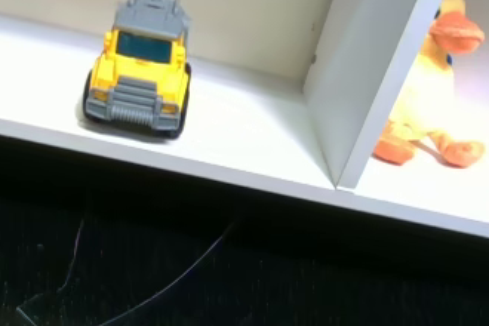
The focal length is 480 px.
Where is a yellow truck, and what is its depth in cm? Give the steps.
Pixel: (141, 74)
Opposite edges: (103, 52), (190, 72)
Size in pixels = √((190 − 103)² + (72 − 52)²) = 89 px
Physical size ≈ 5.3 cm
Depth = focal length × physical size / size in pixels = 480 × 5.3 / 89 = 28.6 cm
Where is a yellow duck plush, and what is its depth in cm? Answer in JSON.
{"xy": [421, 117], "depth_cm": 35.1}
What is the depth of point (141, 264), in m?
0.342
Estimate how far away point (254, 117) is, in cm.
36.2
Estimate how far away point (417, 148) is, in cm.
36.9
